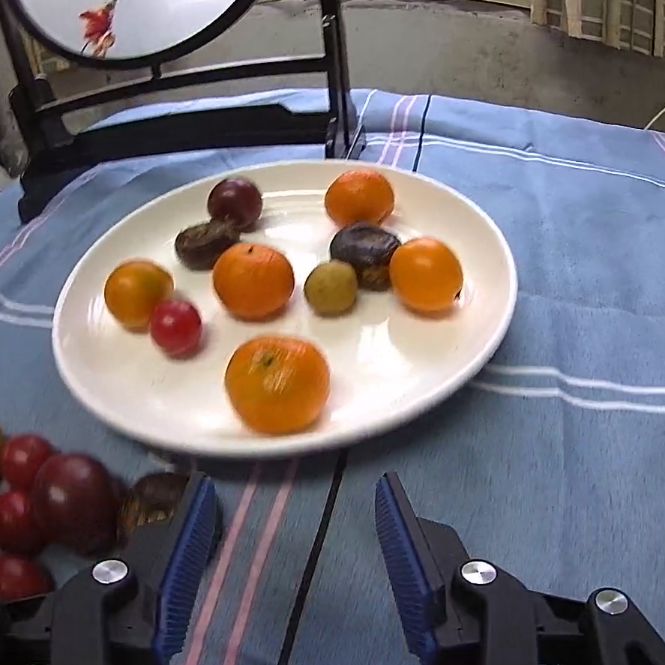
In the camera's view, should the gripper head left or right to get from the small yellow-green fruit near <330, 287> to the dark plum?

left

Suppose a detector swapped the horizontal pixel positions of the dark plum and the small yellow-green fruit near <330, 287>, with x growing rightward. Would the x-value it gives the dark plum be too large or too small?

too large

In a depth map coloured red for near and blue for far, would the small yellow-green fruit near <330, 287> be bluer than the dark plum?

yes

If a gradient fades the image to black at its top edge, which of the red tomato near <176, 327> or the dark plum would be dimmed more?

the red tomato

